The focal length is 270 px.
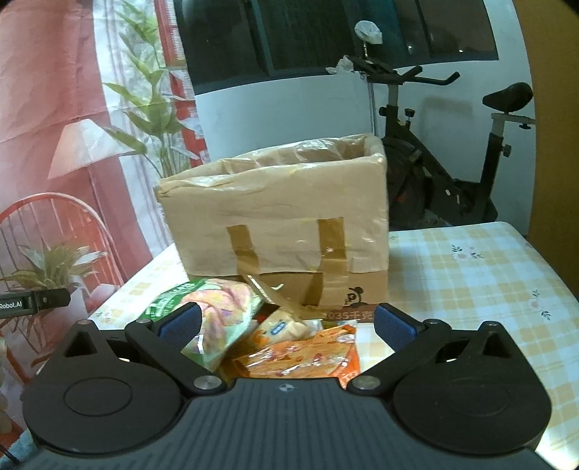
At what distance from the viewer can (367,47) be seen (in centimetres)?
143.1

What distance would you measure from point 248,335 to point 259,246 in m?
0.11

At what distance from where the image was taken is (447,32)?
3.141 ft

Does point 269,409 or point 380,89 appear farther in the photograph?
point 380,89

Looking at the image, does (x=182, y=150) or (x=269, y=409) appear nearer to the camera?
(x=269, y=409)

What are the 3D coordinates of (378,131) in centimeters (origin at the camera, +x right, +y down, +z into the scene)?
(60.1, -70.1, 160.1)

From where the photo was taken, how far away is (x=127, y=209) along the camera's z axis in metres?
0.65

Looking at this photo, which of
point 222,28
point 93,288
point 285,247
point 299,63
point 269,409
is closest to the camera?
point 269,409

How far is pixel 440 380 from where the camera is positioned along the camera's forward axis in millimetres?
50

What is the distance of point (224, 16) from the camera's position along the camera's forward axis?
1.14 metres

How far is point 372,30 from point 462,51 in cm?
62.8

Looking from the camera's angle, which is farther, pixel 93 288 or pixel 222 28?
pixel 222 28

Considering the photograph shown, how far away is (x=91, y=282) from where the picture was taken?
0.53 meters

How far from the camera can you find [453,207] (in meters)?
1.06

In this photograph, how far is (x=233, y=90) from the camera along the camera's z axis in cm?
117.5

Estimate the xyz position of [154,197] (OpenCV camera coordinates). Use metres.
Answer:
(-0.397, -0.123, 0.739)

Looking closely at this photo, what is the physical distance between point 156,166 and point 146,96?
0.762 feet

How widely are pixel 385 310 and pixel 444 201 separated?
1.23 m

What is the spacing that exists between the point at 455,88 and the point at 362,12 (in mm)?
950

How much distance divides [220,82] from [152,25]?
62.1 centimetres

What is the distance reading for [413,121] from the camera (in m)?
1.37

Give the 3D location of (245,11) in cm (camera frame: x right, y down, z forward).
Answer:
(-24.4, -136.6, 118.5)

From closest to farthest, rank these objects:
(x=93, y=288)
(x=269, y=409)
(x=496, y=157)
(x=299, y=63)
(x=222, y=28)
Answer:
1. (x=269, y=409)
2. (x=93, y=288)
3. (x=496, y=157)
4. (x=222, y=28)
5. (x=299, y=63)
